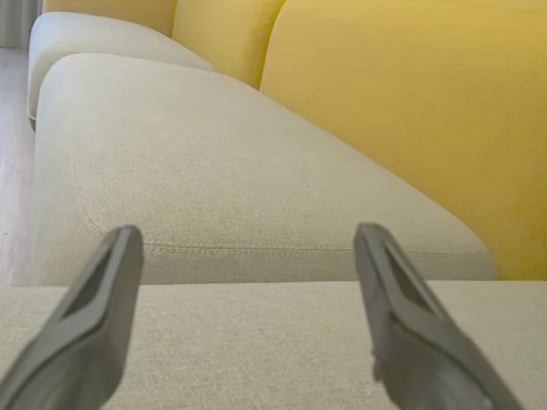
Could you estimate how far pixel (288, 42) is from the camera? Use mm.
It's roughly 1505 millimetres from the lens.

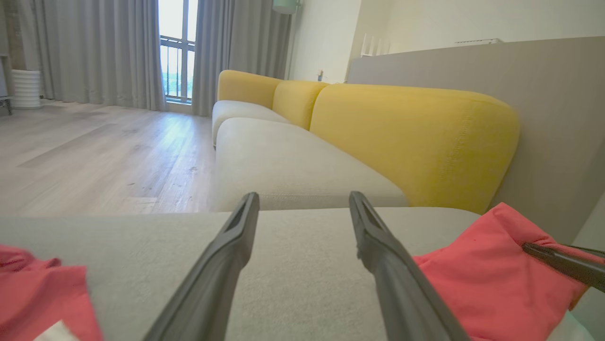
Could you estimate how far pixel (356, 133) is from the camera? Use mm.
It's roughly 1116 millimetres from the lens.

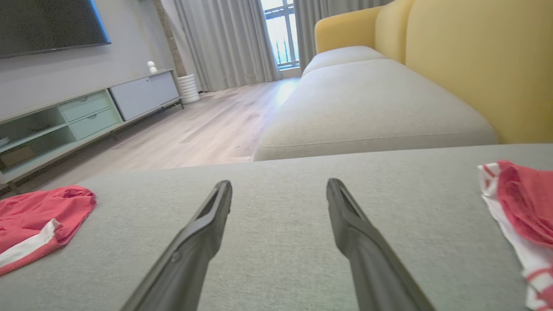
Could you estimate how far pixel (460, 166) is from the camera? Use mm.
It's roughly 300 millimetres from the lens.

